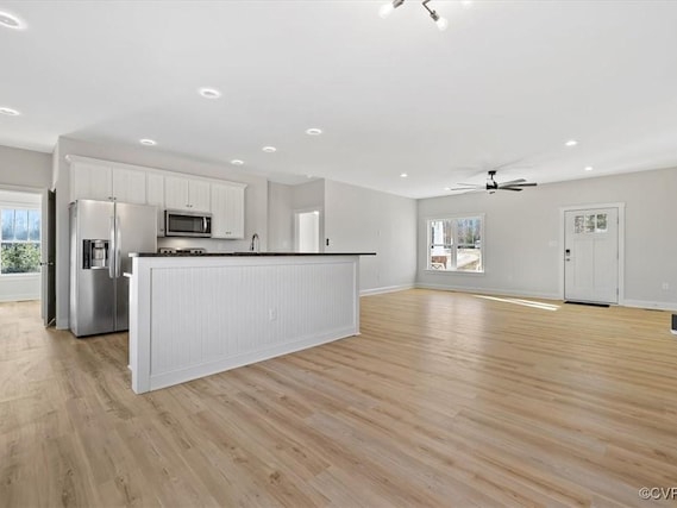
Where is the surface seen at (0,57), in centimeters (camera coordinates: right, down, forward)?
(-269, -156, 262)

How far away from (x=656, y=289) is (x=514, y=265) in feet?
8.25

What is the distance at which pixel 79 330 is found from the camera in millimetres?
4256

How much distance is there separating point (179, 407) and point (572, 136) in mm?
5449

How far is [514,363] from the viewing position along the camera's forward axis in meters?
3.32

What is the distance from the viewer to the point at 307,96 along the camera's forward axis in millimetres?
3327

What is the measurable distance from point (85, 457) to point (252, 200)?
533cm

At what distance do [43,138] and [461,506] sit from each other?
6097 mm

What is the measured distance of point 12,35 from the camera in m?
2.35

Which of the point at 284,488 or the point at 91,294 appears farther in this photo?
the point at 91,294

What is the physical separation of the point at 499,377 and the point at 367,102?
9.54 ft

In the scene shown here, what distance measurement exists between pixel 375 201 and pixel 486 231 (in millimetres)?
2931

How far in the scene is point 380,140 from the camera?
4.69 metres

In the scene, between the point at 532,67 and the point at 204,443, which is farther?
the point at 532,67

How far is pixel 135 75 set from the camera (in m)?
2.91

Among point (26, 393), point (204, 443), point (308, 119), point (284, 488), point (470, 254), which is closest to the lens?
point (284, 488)

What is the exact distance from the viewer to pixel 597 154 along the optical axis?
17.5 ft

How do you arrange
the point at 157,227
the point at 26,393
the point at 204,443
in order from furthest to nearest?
the point at 157,227
the point at 26,393
the point at 204,443

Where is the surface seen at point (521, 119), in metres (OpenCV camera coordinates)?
(2.12, -1.56, 3.92)

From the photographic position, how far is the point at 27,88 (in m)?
3.13

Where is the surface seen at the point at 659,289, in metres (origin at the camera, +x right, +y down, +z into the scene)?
(6.03, 0.67, 6.38)

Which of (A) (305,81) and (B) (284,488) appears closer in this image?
(B) (284,488)

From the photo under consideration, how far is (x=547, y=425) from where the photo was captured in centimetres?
216
